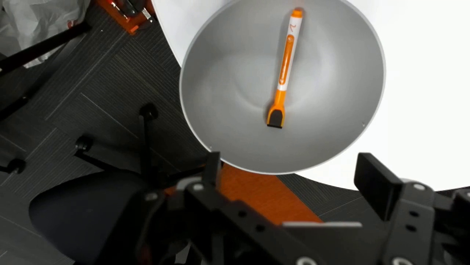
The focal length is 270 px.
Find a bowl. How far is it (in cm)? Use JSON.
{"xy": [227, 92], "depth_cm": 28.8}
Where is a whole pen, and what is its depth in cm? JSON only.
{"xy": [286, 66], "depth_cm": 26.7}
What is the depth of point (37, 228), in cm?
99.5
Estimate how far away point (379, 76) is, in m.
0.222
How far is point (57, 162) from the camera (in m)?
1.448
